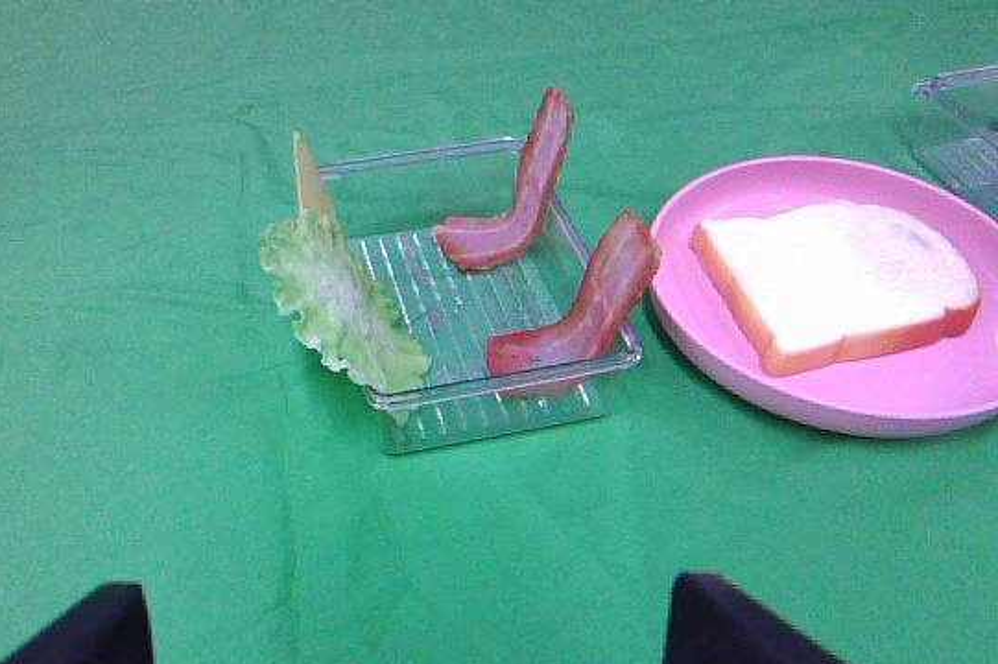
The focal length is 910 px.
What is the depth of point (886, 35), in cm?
72.2
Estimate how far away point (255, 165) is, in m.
0.612
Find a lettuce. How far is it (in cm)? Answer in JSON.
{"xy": [344, 312], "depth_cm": 43.3}
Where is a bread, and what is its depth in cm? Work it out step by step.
Position in the image: (827, 284)
Opposite edges: (725, 302), (960, 253)
Span in pixels = √((960 - 725)² + (302 - 253)²) = 240 px
Real span ≈ 13.1 cm
Depth = focal length × real span / span in pixels = 910 × 13.1 / 240 = 49.7 cm
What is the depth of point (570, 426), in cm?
46.3
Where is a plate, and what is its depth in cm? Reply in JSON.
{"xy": [938, 388], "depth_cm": 47.2}
